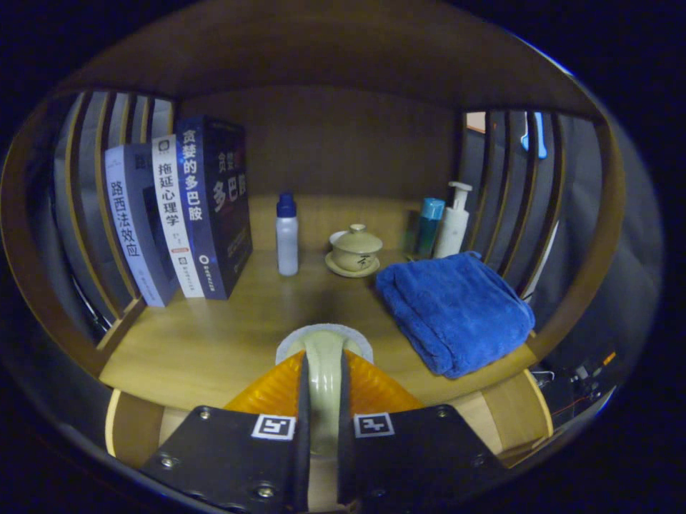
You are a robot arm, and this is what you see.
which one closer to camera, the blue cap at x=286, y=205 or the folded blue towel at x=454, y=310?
the folded blue towel
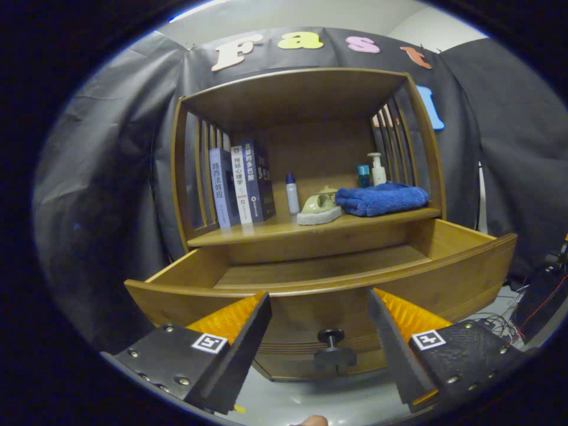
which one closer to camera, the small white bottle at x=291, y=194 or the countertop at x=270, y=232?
the countertop
